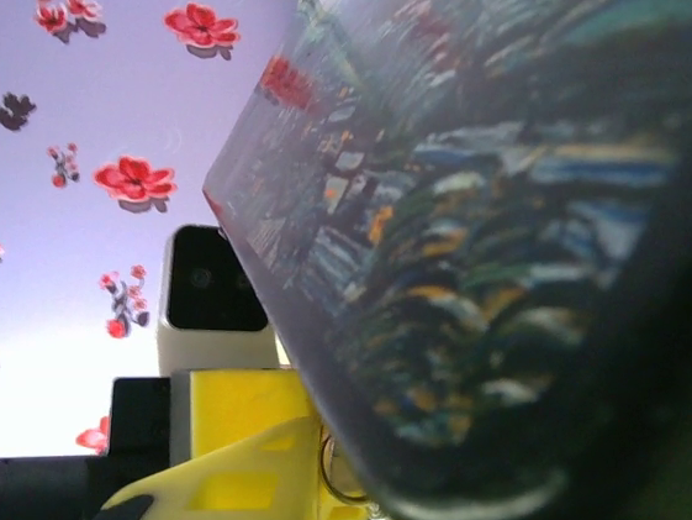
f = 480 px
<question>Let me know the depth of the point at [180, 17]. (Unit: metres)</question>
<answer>Around 0.769 m.</answer>
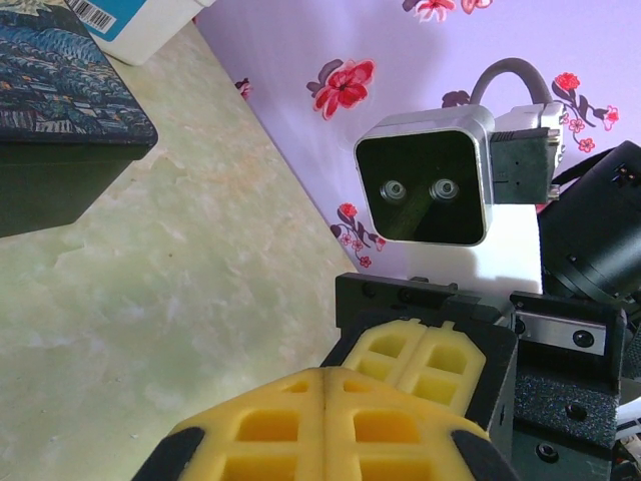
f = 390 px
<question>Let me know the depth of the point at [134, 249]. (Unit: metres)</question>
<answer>Around 0.282 m.</answer>
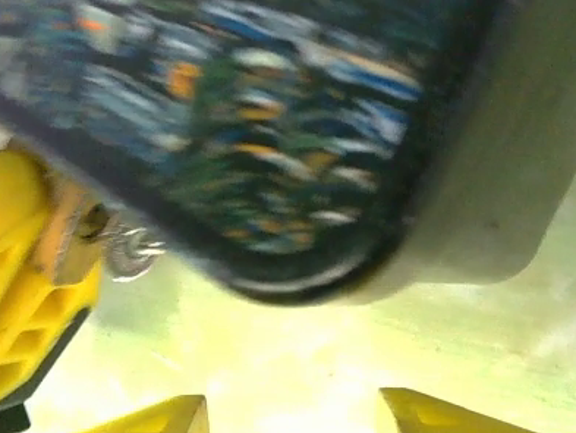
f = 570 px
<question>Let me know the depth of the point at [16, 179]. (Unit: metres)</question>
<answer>Around 0.111 m.</answer>
